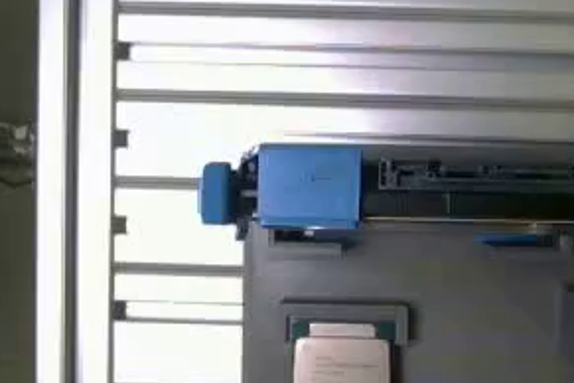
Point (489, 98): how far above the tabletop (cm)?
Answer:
0.0
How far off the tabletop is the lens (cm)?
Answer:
35.7
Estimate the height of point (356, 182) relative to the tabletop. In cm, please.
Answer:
16.0
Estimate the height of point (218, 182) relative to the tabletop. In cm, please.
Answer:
16.7
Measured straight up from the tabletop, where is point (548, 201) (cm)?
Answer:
15.5
